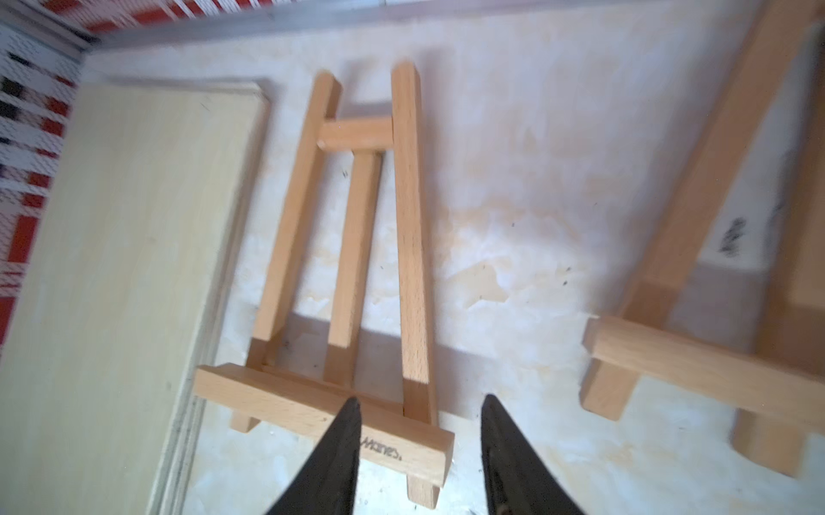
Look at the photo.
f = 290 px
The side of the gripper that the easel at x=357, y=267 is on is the left.
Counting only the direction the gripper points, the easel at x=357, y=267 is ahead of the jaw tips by 13.1 cm.
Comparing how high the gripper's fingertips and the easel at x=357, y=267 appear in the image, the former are lower.
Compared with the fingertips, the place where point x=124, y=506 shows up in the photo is lower.
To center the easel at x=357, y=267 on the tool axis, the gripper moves 4.6 cm to the left and 2.0 cm down.
